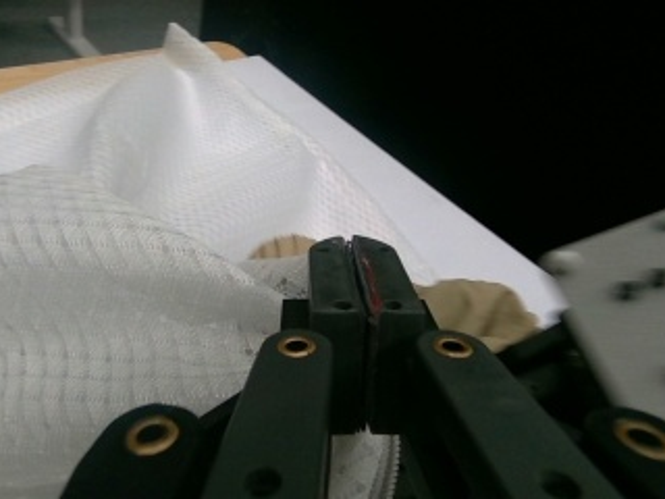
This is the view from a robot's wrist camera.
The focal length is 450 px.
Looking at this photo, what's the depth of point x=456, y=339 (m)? It's 0.075 m away.
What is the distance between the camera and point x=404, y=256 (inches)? 14.0 in or so.
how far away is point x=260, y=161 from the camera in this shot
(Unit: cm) Estimated at 36.5 cm.
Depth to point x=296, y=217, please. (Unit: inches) Looks like 13.4 in.
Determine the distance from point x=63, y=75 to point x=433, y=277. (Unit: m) 0.332 m or so.
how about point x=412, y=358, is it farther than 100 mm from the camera no
